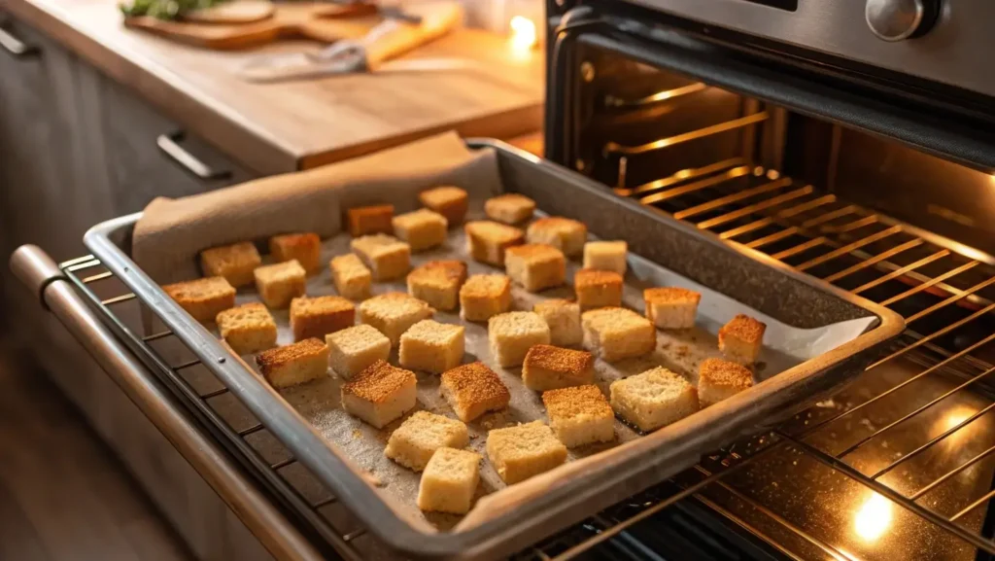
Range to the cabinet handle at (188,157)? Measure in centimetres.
193

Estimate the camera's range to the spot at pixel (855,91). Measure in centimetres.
135

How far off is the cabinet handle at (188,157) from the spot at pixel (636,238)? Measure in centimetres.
64

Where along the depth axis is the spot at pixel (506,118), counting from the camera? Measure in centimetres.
192

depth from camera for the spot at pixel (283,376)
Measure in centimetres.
146

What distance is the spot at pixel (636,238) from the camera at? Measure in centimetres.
164

